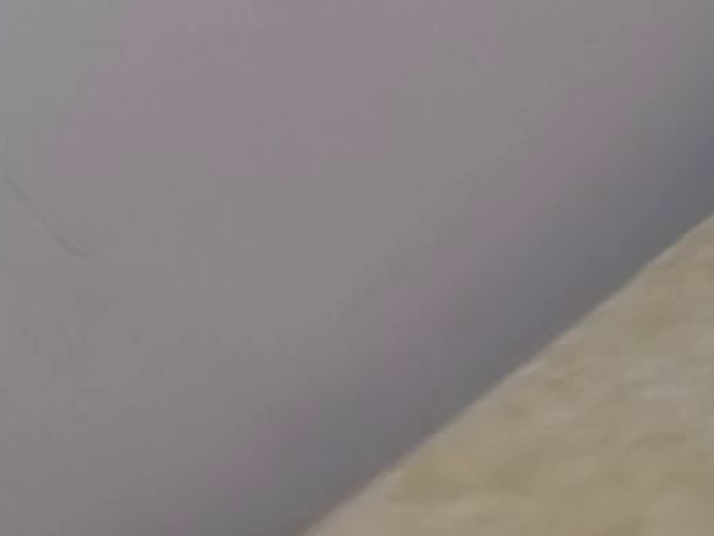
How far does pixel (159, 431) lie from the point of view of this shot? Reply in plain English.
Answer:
About 596 mm.
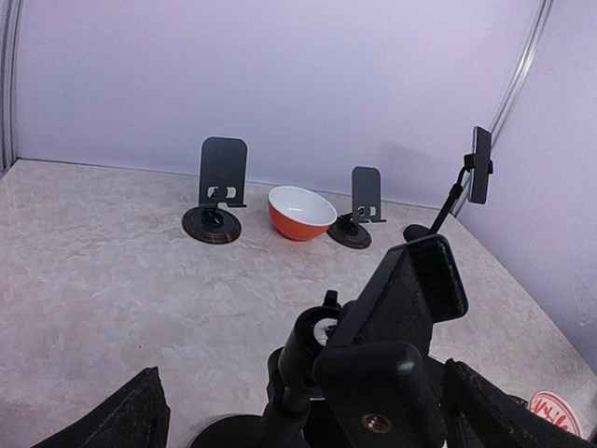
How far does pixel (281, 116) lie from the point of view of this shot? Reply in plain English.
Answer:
About 636 mm.
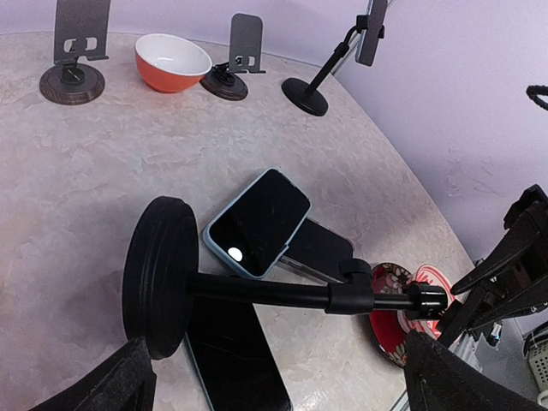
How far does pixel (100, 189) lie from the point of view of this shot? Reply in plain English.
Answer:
About 268 mm.
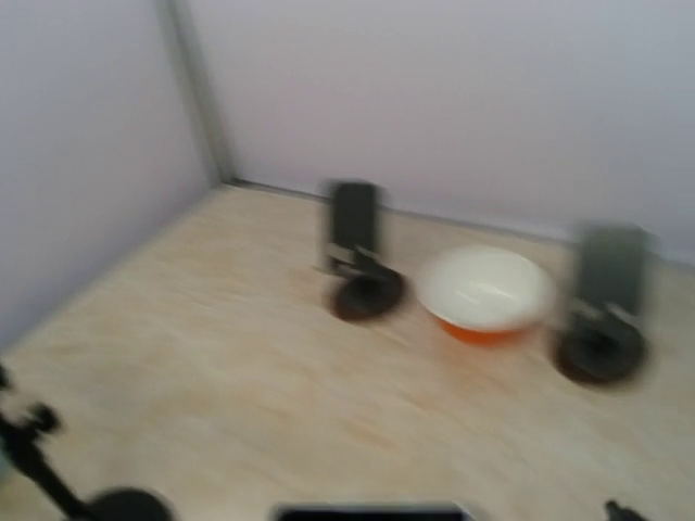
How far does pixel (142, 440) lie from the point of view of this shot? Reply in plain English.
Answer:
About 510 mm.
